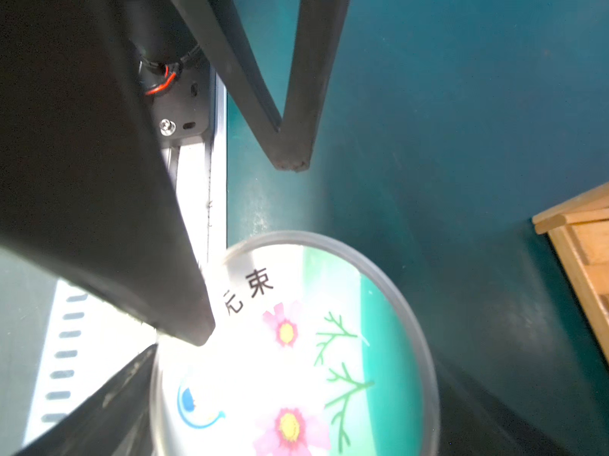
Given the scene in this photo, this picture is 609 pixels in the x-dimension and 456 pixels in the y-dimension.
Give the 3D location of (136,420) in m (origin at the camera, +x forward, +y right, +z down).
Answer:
(0.082, -0.055, 0.058)

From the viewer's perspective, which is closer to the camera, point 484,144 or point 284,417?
point 284,417

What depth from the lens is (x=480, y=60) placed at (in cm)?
20.8

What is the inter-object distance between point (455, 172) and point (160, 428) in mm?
203

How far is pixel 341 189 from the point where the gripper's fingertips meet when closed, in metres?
0.12

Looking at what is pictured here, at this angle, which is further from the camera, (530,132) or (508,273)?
(530,132)

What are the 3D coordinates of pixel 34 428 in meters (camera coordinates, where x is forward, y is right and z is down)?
(0.153, -0.169, 0.116)

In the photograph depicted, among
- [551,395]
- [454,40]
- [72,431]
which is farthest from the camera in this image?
[454,40]

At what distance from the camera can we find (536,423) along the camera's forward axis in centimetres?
14.3

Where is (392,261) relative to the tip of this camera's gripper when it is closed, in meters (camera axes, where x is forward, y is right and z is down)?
(0.071, 0.062, -0.026)

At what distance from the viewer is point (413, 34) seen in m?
0.22

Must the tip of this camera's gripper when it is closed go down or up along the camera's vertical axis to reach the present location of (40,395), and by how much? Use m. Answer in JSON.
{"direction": "down", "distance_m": 0.055}

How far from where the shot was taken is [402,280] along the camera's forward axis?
16.5 cm

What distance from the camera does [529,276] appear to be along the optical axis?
0.16 metres

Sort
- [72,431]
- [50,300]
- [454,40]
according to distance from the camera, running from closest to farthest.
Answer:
[72,431] < [50,300] < [454,40]

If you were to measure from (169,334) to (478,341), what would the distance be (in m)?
0.16

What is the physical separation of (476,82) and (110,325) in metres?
0.32

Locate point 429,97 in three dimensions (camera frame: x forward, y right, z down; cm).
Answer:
(20.2, 9.6, -9.4)

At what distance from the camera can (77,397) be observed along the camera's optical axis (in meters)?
0.16

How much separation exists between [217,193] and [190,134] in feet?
0.17

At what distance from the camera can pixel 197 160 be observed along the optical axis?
0.20m

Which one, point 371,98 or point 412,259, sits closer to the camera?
point 412,259

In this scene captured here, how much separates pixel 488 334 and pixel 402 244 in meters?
0.06

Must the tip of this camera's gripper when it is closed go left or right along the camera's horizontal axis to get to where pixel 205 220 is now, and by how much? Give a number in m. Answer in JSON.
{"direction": "left", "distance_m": 0.067}

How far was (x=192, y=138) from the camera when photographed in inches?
7.80

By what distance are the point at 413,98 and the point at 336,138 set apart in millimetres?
68

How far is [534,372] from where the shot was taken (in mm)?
148
